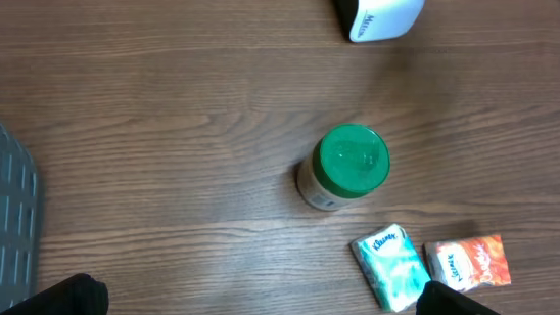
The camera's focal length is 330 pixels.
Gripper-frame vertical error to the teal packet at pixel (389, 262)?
down: 0.146 metres

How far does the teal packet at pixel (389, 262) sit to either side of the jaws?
right: 0.128 metres

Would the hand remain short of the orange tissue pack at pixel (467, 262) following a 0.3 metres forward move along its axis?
no

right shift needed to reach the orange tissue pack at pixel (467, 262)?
yes

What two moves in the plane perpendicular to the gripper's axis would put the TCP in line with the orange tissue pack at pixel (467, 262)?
right: 0.210 metres, down: 0.152 metres

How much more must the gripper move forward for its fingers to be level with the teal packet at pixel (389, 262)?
0.185 metres

